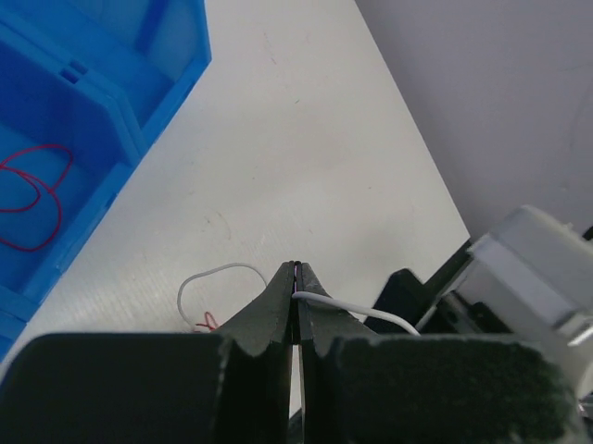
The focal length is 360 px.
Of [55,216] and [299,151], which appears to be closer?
[55,216]

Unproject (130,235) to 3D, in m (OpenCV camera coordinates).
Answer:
(-0.162, 0.007, 0.348)

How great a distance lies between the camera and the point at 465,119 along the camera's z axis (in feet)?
2.323

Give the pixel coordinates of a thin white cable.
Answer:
(357, 310)

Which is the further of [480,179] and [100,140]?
[480,179]

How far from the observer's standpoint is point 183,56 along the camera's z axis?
1.263 ft

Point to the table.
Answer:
(228,203)

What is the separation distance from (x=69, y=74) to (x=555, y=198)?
2.442ft

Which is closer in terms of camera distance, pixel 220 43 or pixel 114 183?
pixel 114 183

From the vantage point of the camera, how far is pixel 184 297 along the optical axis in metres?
0.364

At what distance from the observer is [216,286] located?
1.267 feet

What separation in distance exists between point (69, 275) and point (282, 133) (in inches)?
12.22

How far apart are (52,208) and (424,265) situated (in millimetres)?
530

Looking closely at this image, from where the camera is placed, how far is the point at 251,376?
4.6 centimetres

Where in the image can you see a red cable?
(50,191)

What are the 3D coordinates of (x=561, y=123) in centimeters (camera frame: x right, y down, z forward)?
(44.4, -17.6, 60.6)

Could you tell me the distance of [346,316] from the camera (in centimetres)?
8.9

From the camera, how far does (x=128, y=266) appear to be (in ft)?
1.115

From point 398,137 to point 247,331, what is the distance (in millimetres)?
653

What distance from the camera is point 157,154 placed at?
0.386 meters
